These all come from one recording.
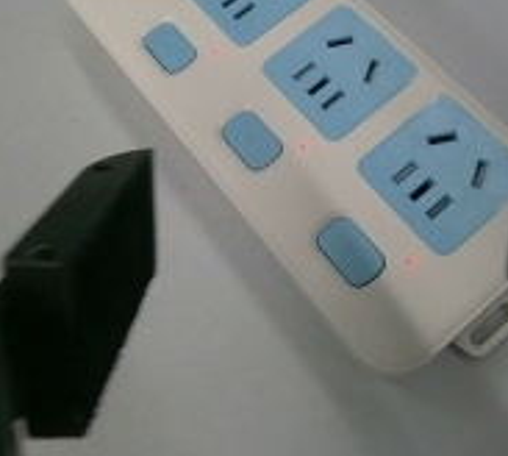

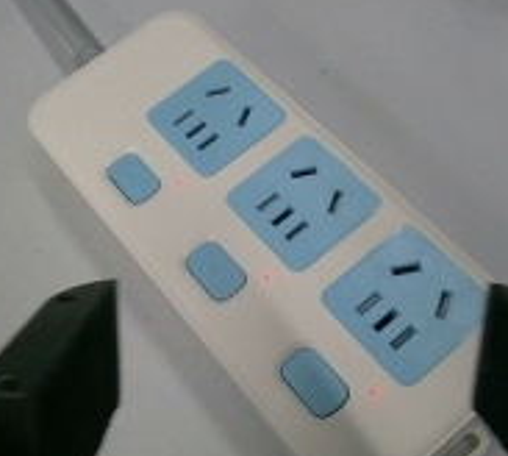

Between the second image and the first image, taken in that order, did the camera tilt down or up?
Down.

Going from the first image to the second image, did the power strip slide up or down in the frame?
Down.

